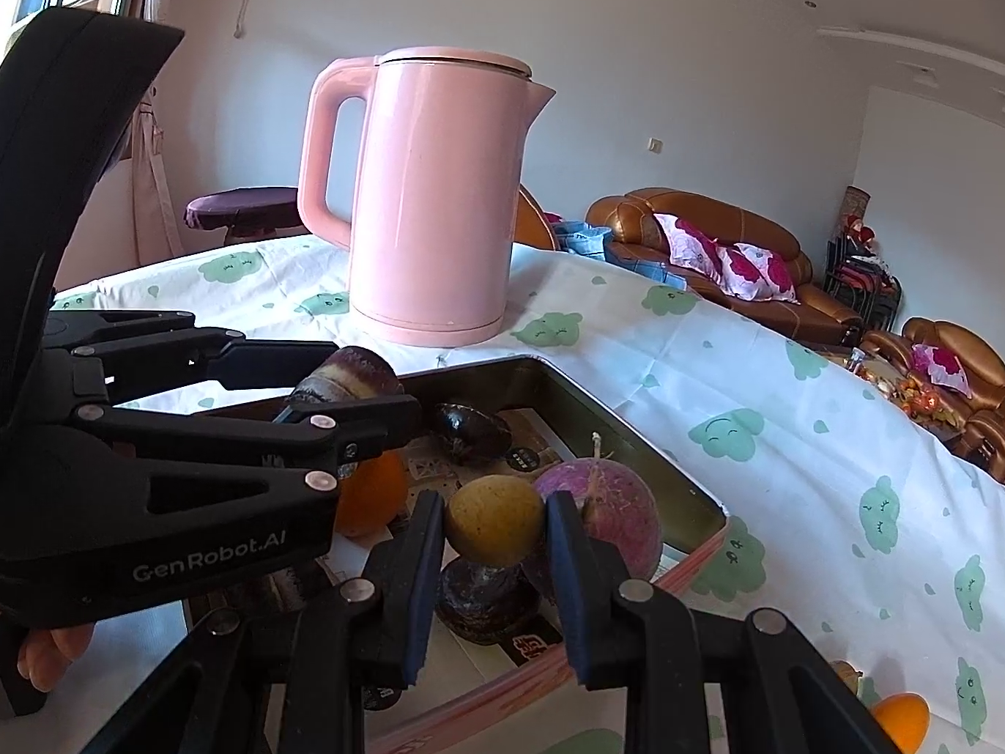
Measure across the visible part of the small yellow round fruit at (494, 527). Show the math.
Physical size ≈ 2.4 cm
Endpoints: (492, 565), (497, 475)
Size in the image = sqrt((497 - 492)^2 + (565 - 475)^2) = 90 px
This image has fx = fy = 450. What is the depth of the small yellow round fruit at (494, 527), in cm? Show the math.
Distance = focal length * physical size / size in the image = 450 * 2.4 / 90 = 12.0 cm
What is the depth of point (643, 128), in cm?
235.6
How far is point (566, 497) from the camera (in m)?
0.114
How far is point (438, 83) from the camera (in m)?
0.255
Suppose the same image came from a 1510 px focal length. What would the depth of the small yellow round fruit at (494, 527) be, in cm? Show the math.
Distance = focal length * physical size / size in the image = 1510 * 2.4 / 90 = 40.3 cm
